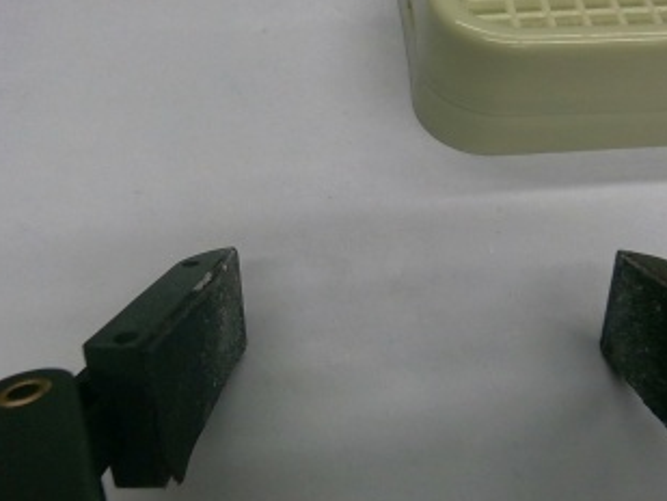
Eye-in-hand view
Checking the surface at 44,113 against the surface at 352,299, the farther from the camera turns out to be the surface at 44,113.
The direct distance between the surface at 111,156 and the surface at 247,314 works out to 2.5 inches.
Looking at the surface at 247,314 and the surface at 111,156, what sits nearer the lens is the surface at 247,314.
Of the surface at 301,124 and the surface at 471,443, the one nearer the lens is the surface at 471,443.
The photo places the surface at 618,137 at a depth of 4.6 inches.
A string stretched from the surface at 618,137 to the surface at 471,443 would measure 3.5 inches.
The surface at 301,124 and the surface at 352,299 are 2.2 inches apart.
